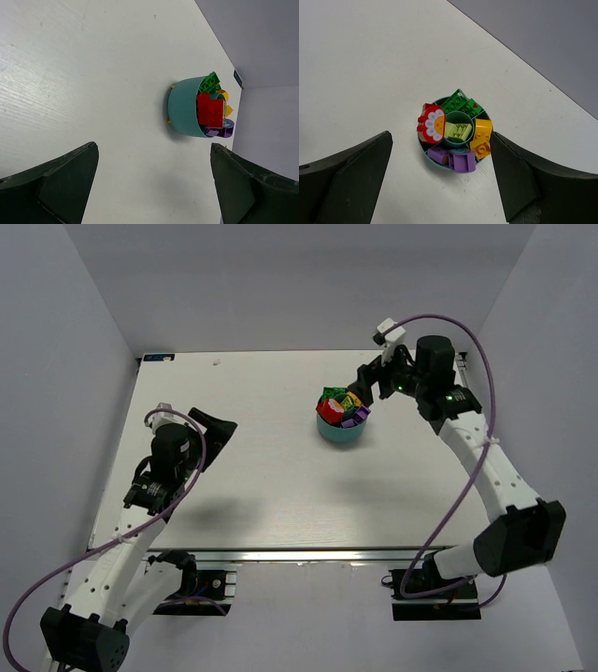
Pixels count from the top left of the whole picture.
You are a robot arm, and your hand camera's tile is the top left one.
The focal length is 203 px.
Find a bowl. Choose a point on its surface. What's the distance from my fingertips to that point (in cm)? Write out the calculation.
Where the fingertips would meet: at (153, 147), depth ≈ 14.9 cm
Bowl: at (183, 109), depth ≈ 45.1 cm
Forward = object depth − fingertip depth = 45.1 − 14.9 = 30.2 cm
Right of the fingertips ≈ 5.5 cm
Down from the fingertips ≈ -4.9 cm
Distance = √(forward² + right² + down²) = √(30.2² + 5.5² + (-4.9)²) = 31.1 cm
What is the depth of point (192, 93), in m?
0.44
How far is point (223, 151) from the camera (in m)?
0.12
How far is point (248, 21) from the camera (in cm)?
61.7
